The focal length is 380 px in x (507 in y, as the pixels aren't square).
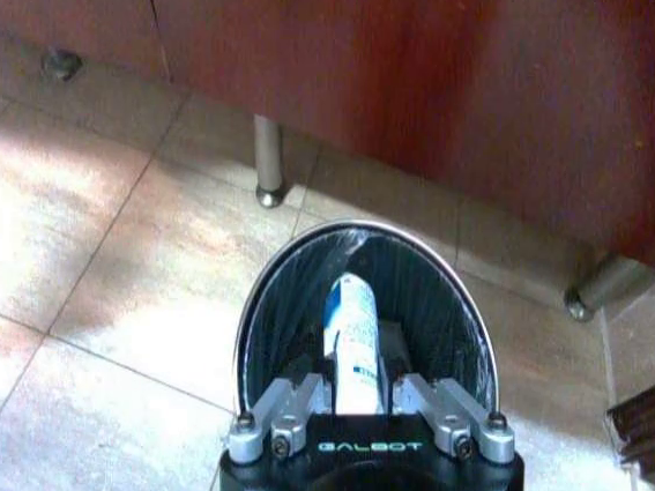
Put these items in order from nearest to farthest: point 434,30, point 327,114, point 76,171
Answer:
point 434,30 → point 327,114 → point 76,171

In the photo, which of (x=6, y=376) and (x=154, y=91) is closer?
(x=6, y=376)

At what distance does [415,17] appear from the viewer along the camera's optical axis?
40.4 cm

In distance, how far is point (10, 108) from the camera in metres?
0.79

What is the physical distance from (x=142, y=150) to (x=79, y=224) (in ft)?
0.53

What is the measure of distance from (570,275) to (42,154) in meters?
1.05

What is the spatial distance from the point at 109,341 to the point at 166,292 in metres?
0.10

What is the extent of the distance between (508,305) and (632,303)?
205 mm

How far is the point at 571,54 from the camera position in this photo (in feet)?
1.24

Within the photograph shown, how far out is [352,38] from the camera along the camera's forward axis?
1.443ft

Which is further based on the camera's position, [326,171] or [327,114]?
[326,171]

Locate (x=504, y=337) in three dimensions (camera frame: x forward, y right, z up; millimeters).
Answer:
(663, 317, -124)

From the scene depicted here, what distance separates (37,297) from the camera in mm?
614

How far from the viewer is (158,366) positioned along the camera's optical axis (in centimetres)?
58.5

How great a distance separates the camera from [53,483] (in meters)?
0.51

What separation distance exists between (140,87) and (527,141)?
78.3 cm

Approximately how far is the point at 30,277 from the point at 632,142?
2.848 ft

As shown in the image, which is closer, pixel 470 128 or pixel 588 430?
pixel 470 128

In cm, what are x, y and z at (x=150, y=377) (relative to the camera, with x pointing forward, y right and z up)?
(57.7, -26.7, -15.0)

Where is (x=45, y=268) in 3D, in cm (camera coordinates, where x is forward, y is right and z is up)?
(63.9, -46.8, -2.9)

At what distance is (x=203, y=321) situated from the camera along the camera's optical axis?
62.4 centimetres

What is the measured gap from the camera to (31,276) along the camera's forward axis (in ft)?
2.06

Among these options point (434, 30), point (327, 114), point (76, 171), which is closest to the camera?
point (434, 30)
